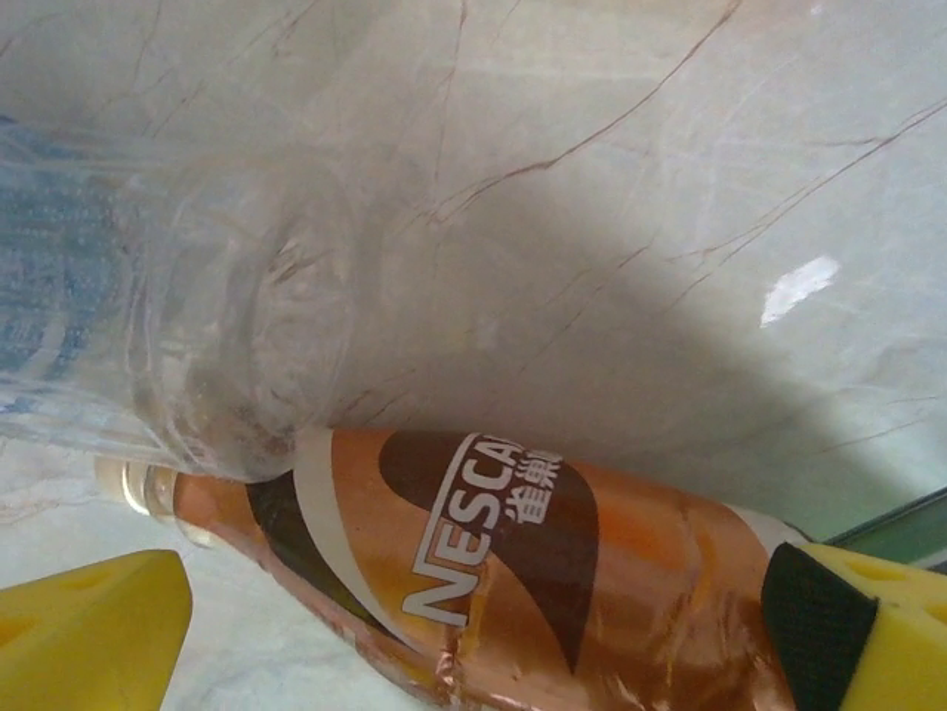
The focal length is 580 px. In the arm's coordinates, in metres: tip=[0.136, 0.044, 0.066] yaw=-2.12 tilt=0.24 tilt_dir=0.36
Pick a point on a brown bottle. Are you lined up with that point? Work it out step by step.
Brown bottle: pixel (489, 563)
Where the gripper would land: (487, 536)
Gap right in the image ≈ 0.001 m
Gap up in the image ≈ -0.003 m
Image right, in the arm's axes = (cos(yaw), sin(yaw)) = (cos(-2.12), sin(-2.12)) = (-0.522, -0.853)
Image up, in the arm's axes = (-sin(yaw), cos(yaw)) = (0.853, -0.522)
Move = gap right · image right + gap up · image up = 0.001 · (-0.522, -0.853) + (-0.003) · (0.853, -0.522) = (-0.003, 0.001) m
Goal = tip + move = (0.136, 0.044) + (-0.003, 0.001) = (0.133, 0.045) m
Distance to move = √((-0.003)² + 0.001²) = 0.003 m
Lined up (within 0.02 m)? 0.003 < 0.02, so yes
